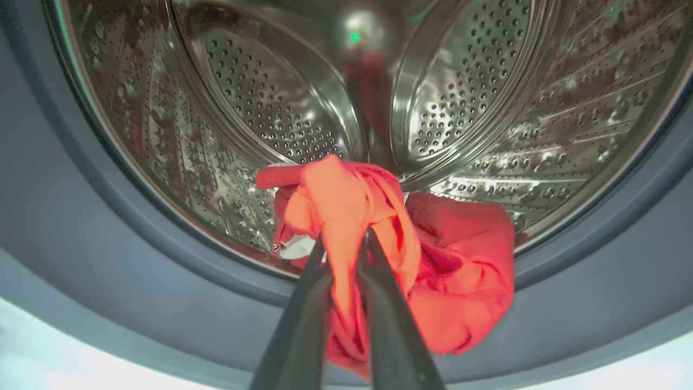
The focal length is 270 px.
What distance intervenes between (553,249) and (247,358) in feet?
0.662

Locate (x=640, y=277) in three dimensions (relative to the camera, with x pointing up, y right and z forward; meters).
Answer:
(-0.031, 0.134, 0.113)

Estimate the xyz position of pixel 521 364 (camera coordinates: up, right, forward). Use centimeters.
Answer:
(-8.9, 10.0, 14.7)

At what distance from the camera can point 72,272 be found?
0.127 m

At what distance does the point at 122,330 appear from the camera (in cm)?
13.9

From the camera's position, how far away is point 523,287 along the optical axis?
16.2 centimetres

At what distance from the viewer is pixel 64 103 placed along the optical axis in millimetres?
142

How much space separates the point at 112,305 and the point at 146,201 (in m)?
0.084

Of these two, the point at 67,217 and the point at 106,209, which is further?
the point at 106,209

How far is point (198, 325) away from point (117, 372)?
0.057 metres

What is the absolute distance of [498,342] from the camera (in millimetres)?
160

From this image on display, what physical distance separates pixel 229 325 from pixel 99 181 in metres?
0.126

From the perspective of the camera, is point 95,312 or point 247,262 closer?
point 95,312

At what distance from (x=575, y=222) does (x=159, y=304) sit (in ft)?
0.826

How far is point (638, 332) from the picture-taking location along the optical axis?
11.0cm

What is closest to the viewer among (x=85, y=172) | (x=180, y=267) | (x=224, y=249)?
(x=85, y=172)

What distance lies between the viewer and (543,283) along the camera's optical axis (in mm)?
151

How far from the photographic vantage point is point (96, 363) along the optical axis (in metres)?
0.151

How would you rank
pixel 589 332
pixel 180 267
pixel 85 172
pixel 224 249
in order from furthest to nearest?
pixel 224 249 > pixel 180 267 > pixel 85 172 > pixel 589 332

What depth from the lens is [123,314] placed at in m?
0.142

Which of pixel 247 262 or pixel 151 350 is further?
pixel 247 262

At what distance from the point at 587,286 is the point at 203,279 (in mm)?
242

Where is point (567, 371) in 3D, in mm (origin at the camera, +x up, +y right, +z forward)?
(-85, 114, 131)
